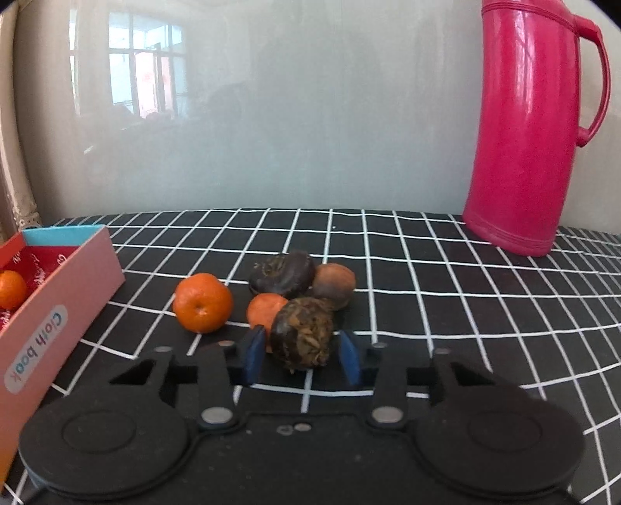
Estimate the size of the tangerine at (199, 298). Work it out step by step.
Actual span ≈ 3.8 cm
Opposite edges: (189, 277), (216, 330)
Span in the image = √((216 − 189)² + (330 − 277)²) = 59 px
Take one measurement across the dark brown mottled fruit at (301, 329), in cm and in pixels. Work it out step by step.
Actual span ≈ 3.3 cm
Opposite edges: (301, 298), (301, 369)
Span in the image = 369 − 298 = 71 px
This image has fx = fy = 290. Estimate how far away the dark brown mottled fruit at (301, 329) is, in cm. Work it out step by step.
Depth = focal length × actual span / span in the image = 290 × 3.3 / 71 = 13.5 cm
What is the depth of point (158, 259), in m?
0.262
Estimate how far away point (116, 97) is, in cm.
31.4
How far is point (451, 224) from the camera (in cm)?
31.3
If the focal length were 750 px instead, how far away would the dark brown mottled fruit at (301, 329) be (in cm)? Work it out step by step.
Depth = focal length × actual span / span in the image = 750 × 3.3 / 71 = 34.9 cm
